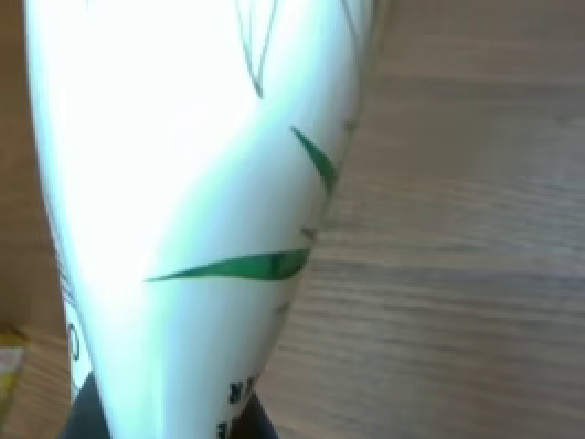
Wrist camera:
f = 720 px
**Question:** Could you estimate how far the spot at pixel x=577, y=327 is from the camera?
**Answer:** 41.2 cm.

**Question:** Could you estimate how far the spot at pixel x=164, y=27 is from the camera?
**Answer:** 6.4 cm.

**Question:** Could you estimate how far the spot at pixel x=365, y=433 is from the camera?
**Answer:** 43.1 cm.

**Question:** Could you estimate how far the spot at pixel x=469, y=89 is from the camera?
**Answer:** 43.9 cm.

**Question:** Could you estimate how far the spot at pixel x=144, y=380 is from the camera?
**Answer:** 6.9 cm.

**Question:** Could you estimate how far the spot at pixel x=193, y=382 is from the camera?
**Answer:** 6.9 cm.

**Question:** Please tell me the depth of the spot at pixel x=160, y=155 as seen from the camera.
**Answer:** Depth: 6.5 cm.

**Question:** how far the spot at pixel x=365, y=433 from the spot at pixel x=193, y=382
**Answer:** Just about 37.9 cm.

